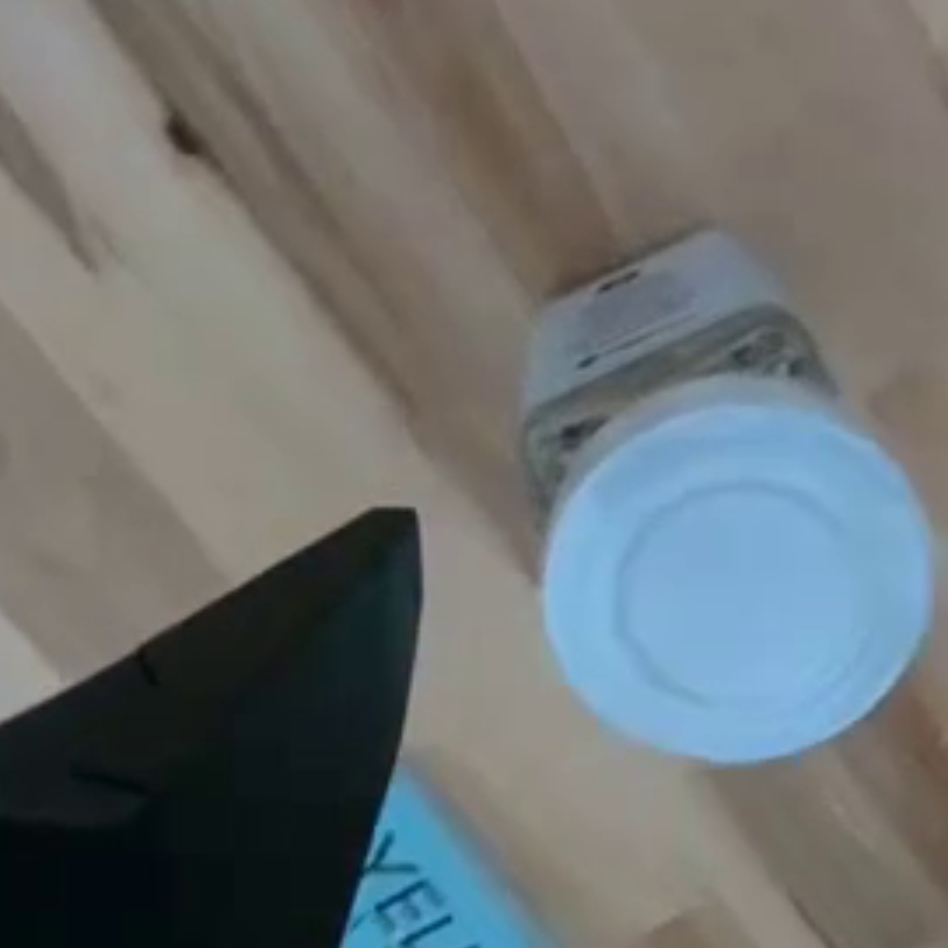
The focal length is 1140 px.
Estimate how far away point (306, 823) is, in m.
0.071
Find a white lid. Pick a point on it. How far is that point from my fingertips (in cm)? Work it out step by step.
Where the fingertips would meet: pixel (731, 549), depth ≈ 10.9 cm
White lid: pixel (729, 568), depth ≈ 12.8 cm
Ahead = object depth − fingertip depth = 12.8 − 10.9 = 1.9 cm
Right of the fingertips ≈ 0.2 cm
Down from the fingertips ≈ 0.5 cm
Straight-line distance = √(ahead² + right² + down²) = √(1.9² + 0.2² + 0.5²) = 2.0 cm
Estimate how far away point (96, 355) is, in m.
0.230
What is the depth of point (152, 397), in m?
0.233
